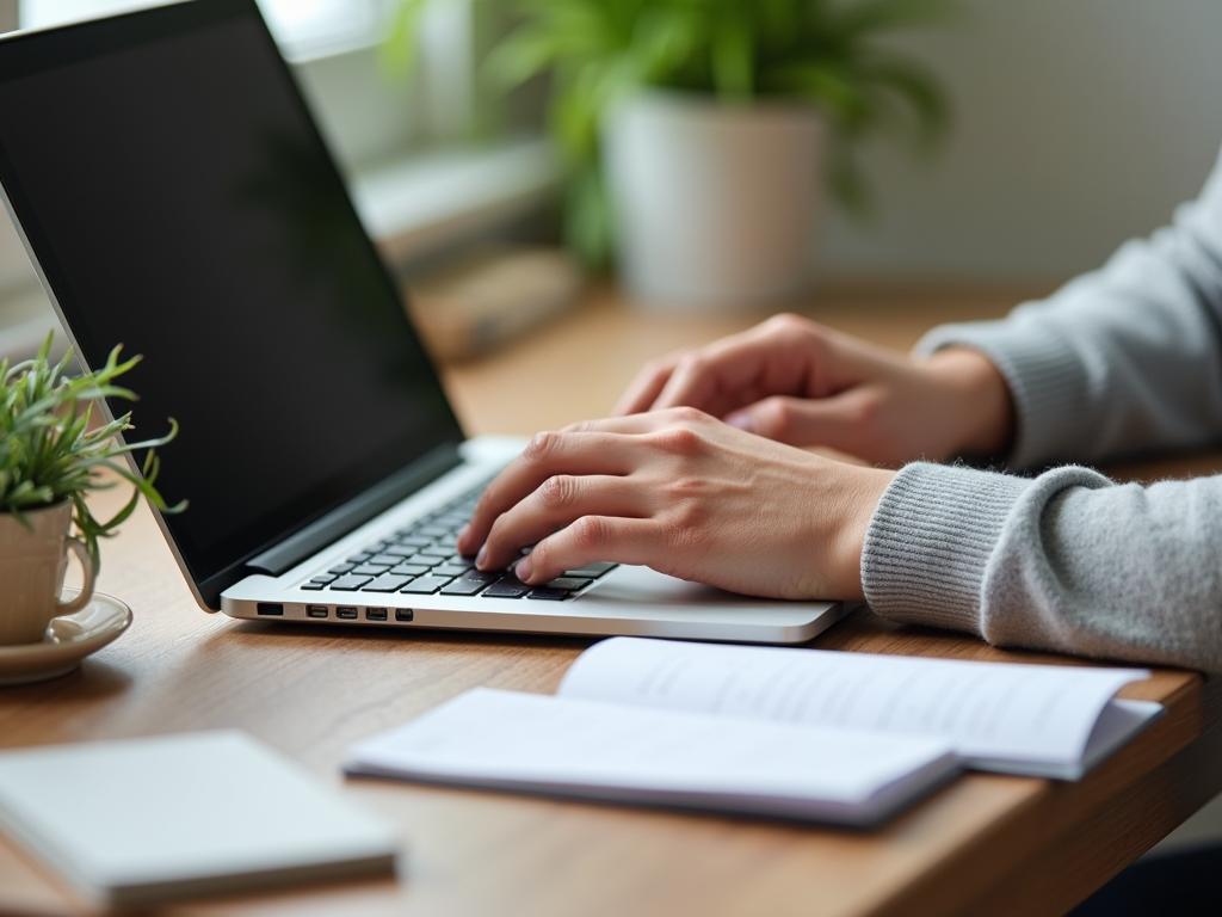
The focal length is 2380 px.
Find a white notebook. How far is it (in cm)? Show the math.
Location: (766, 728)
Endpoints: (351, 754), (1158, 711)
Span in the image = √((1158 − 351)² + (754 − 711)²) = 808 px
True span ≈ 27.4 cm
Depth = focal length × true span ÷ span in the image = 2380 × 27.4 ÷ 808 = 80.7 cm
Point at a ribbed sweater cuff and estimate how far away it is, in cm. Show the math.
Location: (934, 543)
Endpoints: (896, 620), (973, 469)
Span in the image = √((973 − 896)² + (620 − 469)²) = 169 px
True span ≈ 6.4 cm
Depth = focal length × true span ÷ span in the image = 2380 × 6.4 ÷ 169 = 90.1 cm
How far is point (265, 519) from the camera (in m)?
0.988
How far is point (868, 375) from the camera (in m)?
1.138
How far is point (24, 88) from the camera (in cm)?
94.5
